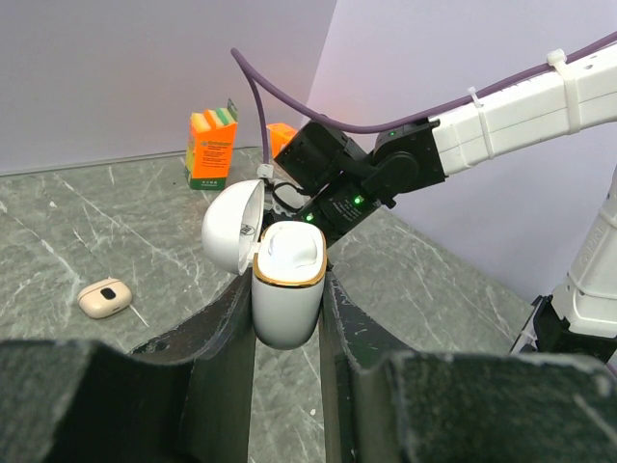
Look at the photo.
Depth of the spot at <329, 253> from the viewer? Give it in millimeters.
672 mm.
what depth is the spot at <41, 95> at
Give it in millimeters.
The spot at <41, 95> sits about 593 mm away.
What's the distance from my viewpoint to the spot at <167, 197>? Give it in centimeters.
Approximately 67.0 cm.
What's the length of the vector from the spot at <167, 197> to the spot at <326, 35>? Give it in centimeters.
About 57.8 cm, straight-line.
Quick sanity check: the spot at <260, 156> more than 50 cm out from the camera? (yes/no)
Yes
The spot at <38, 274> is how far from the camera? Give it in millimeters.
I'd estimate 458 mm.
